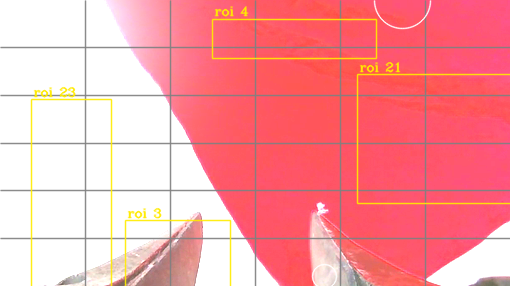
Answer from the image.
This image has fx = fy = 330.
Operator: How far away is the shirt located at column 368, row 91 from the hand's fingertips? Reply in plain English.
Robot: That's about 133 millimeters.
